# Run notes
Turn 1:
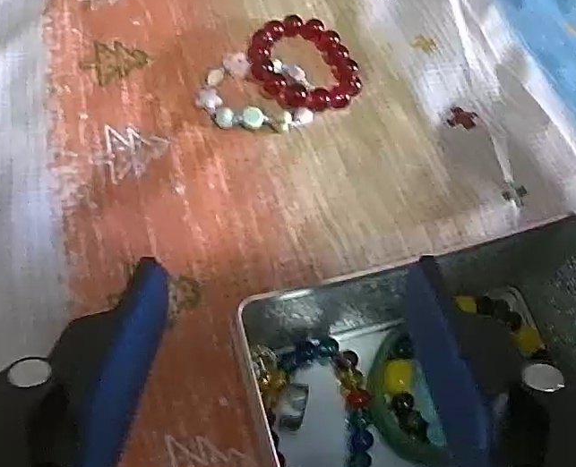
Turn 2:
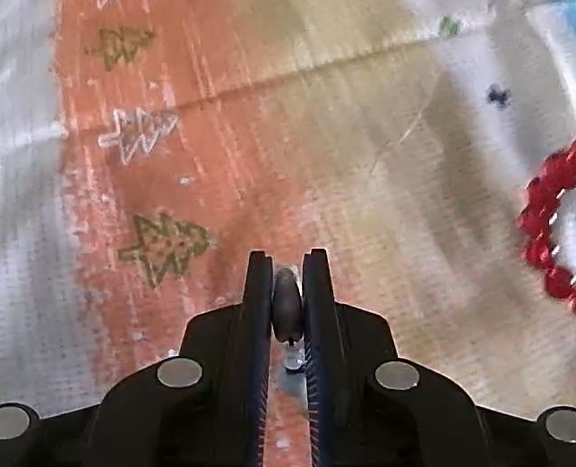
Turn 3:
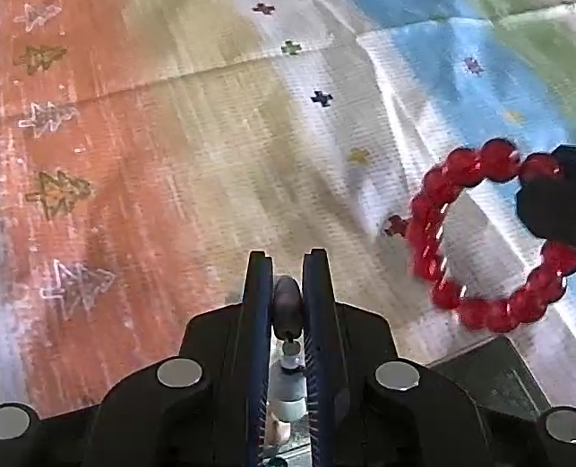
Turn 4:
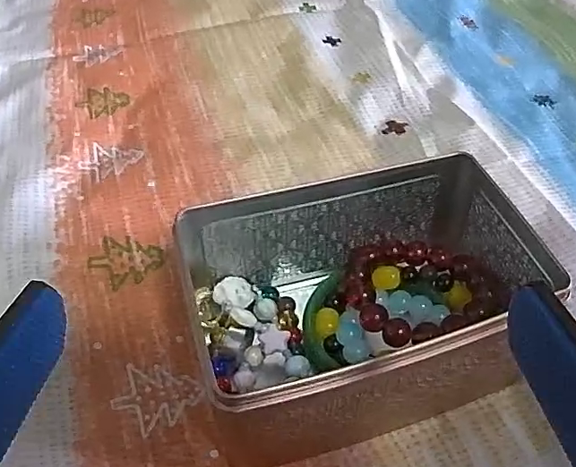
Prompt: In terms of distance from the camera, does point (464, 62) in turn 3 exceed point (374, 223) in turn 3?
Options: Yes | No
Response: Yes

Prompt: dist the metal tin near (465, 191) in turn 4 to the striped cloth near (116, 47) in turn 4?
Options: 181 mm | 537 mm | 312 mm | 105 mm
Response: 312 mm

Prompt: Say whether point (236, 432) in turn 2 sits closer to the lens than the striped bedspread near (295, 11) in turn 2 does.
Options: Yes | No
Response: Yes

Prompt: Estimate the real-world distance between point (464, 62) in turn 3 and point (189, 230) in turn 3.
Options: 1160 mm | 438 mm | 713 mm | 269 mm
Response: 269 mm

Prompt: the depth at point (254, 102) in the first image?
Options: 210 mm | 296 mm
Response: 296 mm

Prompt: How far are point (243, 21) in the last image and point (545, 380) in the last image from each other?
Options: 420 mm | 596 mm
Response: 420 mm

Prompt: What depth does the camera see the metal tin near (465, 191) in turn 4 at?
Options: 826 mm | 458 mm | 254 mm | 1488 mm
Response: 254 mm

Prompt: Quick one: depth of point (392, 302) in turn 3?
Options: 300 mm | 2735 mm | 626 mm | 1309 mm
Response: 300 mm

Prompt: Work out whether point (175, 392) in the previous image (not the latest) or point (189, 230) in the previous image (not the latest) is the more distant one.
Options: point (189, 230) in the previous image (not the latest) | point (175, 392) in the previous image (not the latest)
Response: point (189, 230) in the previous image (not the latest)

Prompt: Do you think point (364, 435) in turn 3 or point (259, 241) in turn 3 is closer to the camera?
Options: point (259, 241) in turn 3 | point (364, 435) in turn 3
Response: point (364, 435) in turn 3

